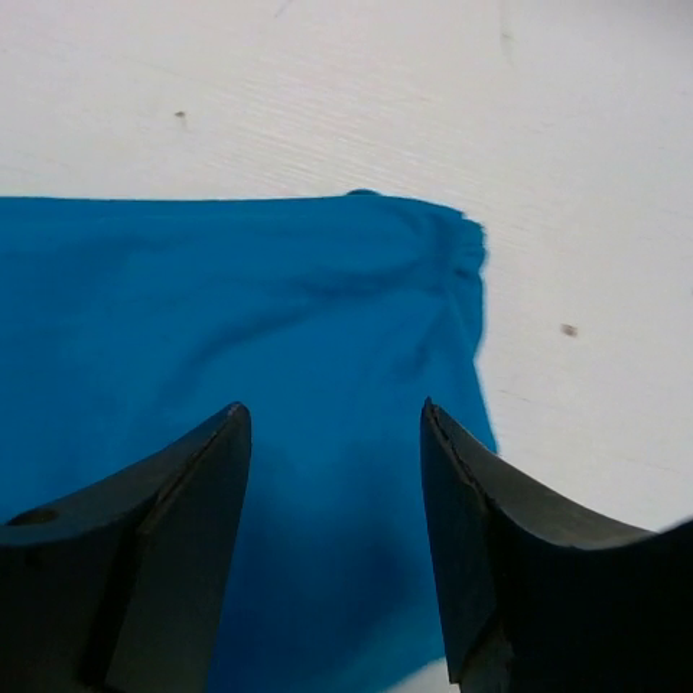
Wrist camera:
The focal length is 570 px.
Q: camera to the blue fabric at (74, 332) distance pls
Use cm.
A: approximately 20.5 cm
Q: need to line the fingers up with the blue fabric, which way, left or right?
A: left
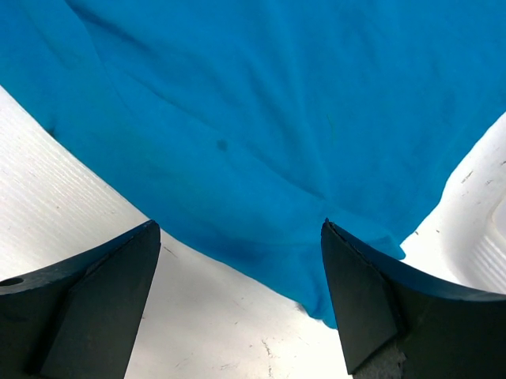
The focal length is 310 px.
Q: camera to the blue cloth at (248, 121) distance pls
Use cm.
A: approximately 21.8 cm
